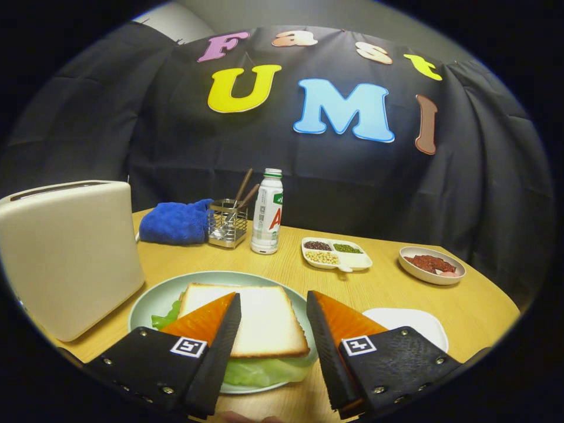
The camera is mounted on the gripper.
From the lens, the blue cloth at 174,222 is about 38 cm away.
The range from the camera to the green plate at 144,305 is 15 cm.
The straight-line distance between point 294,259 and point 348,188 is 37 cm.
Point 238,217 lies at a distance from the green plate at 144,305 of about 35 cm.
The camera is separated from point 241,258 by 39 cm.
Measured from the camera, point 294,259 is 41 cm away.
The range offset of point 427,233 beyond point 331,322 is 52 cm.
